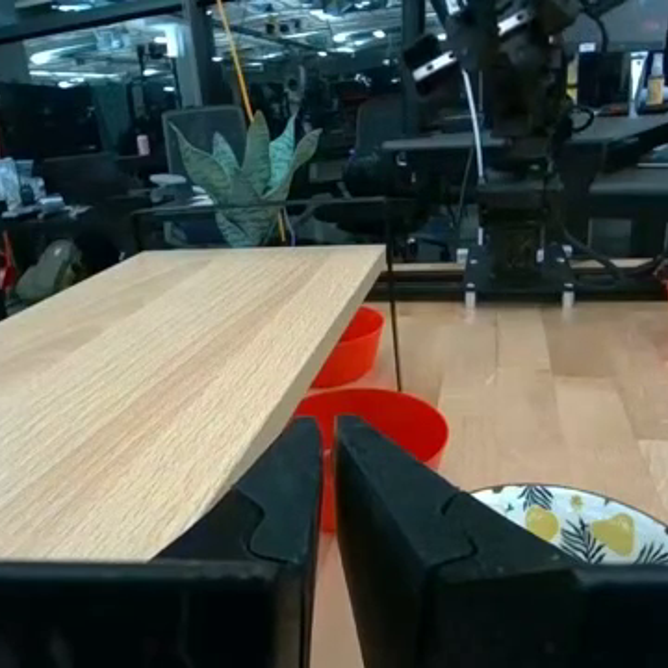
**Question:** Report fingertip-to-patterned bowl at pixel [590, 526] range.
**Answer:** About 25 centimetres

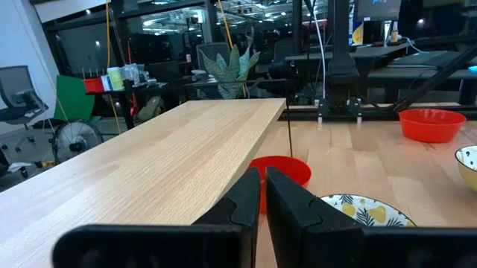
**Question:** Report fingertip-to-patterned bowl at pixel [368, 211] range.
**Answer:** About 25 centimetres

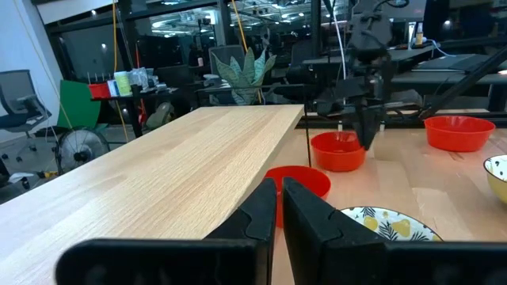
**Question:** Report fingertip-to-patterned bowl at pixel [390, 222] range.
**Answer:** About 24 centimetres

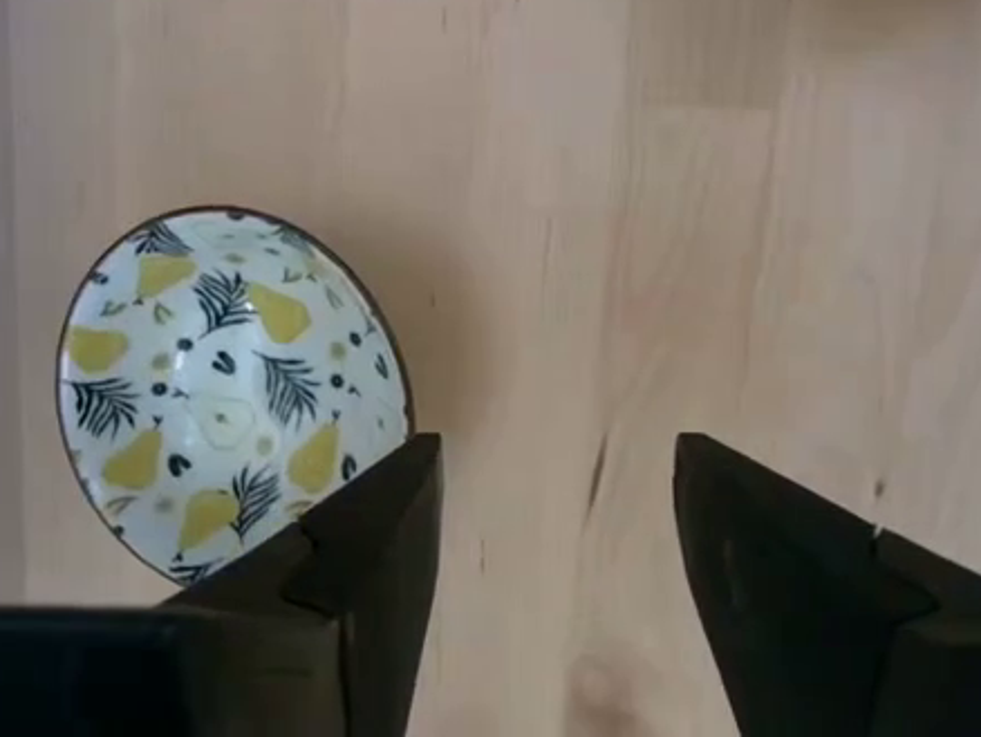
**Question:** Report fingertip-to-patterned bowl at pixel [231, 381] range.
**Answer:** About 19 centimetres

